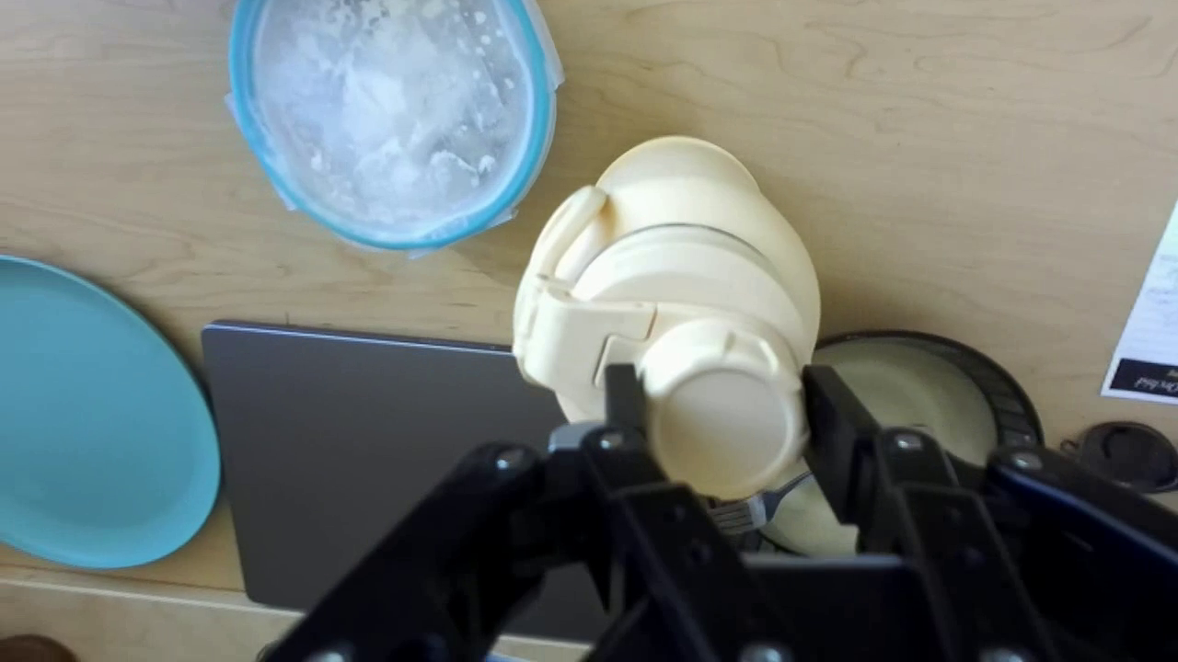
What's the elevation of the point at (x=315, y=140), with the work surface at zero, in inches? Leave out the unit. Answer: 2.9
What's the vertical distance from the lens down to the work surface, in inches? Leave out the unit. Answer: 16.8
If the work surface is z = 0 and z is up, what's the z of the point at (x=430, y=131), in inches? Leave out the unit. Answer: 2.9
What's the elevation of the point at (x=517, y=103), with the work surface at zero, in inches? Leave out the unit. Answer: 3.1
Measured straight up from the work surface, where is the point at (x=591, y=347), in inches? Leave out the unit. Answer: 10.4
